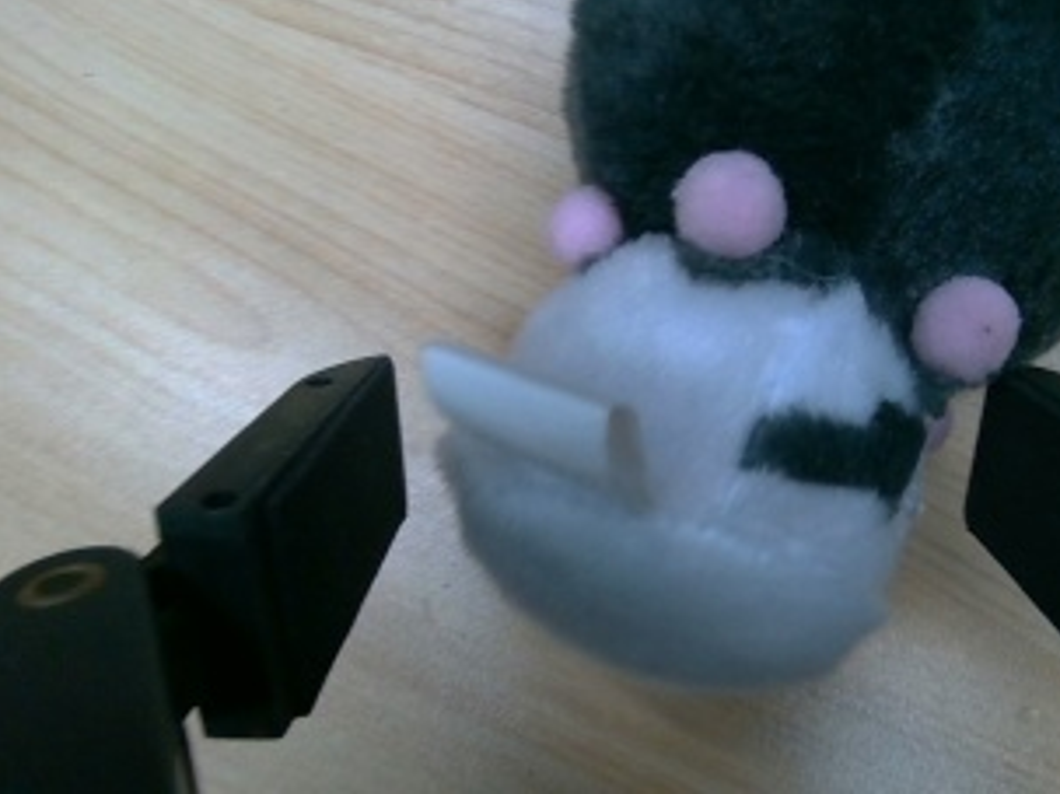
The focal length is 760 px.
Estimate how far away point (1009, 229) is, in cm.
6.7
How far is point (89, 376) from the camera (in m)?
0.126
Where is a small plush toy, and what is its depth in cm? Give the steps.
Pixel: (886, 134)
Endpoints: (576, 7), (1035, 351)
Span in the image = √((1035 − 576)² + (351 − 7)²) = 574 px
Actual span ≈ 5.3 cm
Depth = focal length × actual span / span in the image = 760 × 5.3 / 574 = 7.0 cm
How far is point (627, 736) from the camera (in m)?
0.122
